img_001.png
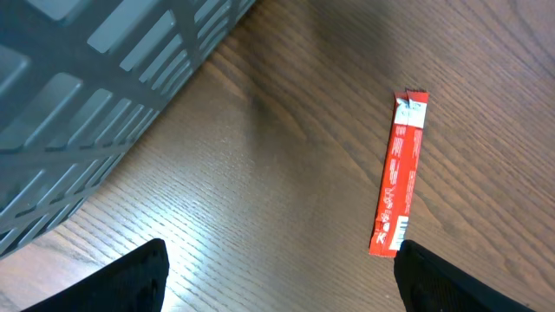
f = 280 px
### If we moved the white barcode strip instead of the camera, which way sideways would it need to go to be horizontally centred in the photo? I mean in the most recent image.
Left

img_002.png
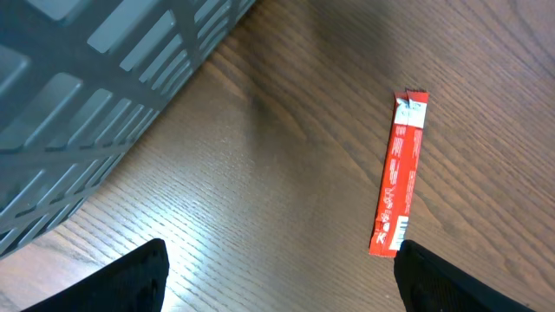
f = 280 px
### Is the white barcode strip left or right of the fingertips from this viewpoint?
Right

